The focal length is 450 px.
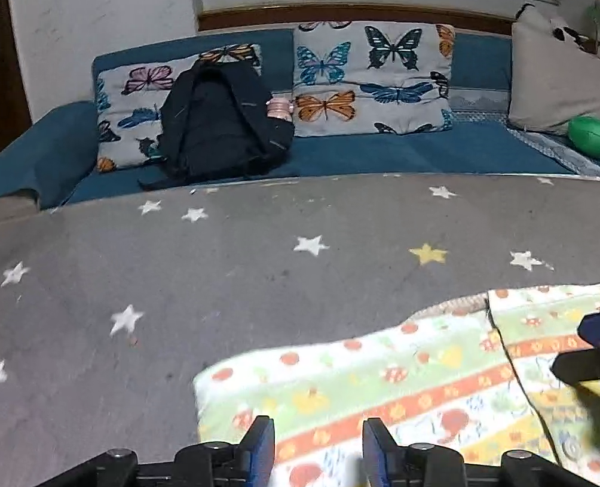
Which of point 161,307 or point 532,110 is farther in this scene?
point 532,110

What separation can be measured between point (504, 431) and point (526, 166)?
143.0 cm

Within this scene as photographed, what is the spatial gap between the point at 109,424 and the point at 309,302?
143 mm

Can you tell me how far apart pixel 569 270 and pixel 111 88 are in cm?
161.9

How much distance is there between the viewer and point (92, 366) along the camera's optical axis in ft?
0.798

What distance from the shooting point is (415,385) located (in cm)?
20.9

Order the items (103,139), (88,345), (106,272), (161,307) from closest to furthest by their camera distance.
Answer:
(88,345) < (161,307) < (106,272) < (103,139)

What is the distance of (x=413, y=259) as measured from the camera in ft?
1.041

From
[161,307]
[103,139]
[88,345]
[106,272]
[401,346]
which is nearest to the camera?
[401,346]

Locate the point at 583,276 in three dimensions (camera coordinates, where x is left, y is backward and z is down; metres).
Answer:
(-0.214, -0.288, 0.017)

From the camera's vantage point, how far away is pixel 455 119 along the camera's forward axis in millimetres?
1710

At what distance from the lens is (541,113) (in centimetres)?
157.6

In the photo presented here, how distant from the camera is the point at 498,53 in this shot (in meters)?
1.643

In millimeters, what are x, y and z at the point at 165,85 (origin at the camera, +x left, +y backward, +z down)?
(478, -1487, -582)

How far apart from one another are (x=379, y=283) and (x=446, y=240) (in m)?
0.082

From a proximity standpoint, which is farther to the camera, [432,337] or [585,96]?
[585,96]

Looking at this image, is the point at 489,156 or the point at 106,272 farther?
the point at 489,156

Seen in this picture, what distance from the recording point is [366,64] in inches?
61.03

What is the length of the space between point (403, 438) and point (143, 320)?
18.1 cm

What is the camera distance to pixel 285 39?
60.46 inches

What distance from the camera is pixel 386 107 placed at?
61.82 inches

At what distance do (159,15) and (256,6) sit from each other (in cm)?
57.2

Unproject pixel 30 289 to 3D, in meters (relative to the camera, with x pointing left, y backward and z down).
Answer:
(0.229, -0.328, 0.029)
